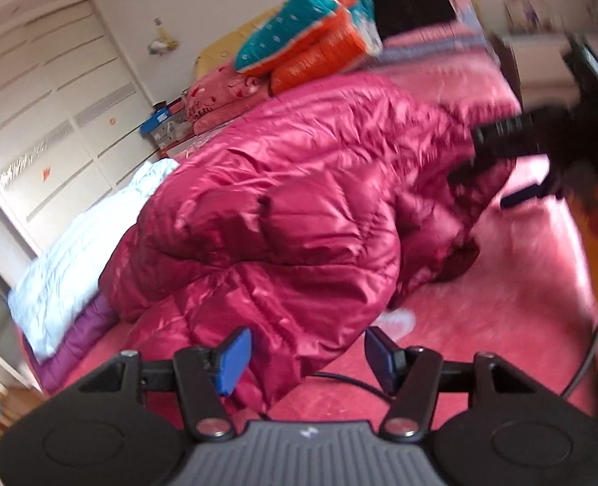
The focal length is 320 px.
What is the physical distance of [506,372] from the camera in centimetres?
7.3

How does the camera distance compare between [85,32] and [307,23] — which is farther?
[85,32]

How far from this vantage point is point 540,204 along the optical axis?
0.806ft

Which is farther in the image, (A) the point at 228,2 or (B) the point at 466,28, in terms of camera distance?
(A) the point at 228,2

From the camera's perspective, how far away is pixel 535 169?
0.275m

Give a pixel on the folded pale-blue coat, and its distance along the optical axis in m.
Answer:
(79, 249), 0.375 m

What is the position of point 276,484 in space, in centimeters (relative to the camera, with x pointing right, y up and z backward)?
(-0.4, -4.0, -4.3)

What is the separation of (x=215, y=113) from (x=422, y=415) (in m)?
1.768

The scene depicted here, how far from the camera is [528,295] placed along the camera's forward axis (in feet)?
0.611

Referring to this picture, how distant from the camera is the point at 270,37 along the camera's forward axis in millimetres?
1157

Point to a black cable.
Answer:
[344,380]

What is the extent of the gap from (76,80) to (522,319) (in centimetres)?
263.7

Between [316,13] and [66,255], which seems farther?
[316,13]

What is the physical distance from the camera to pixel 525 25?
3.043 ft

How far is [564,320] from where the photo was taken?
0.155 metres

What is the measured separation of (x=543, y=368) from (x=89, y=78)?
2.693 meters

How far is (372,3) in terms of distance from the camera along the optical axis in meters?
1.049

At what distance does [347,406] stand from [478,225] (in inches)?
7.75

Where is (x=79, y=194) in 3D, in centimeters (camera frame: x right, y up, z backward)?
(-148.0, 35.0, -178.8)
